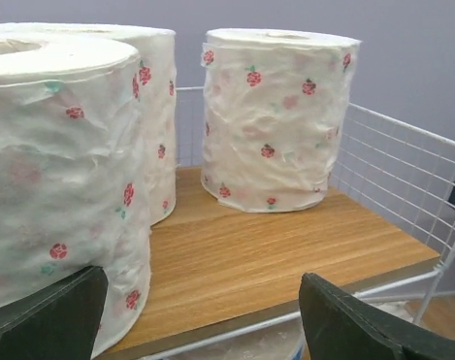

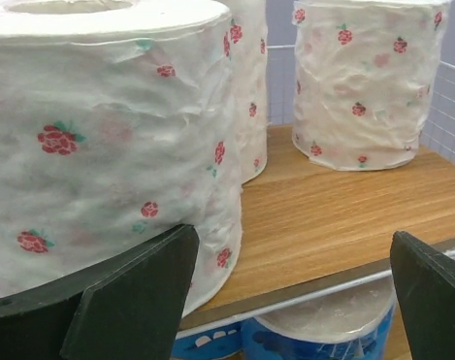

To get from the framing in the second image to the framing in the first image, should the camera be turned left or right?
Right.
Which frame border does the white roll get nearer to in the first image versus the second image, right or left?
Left.
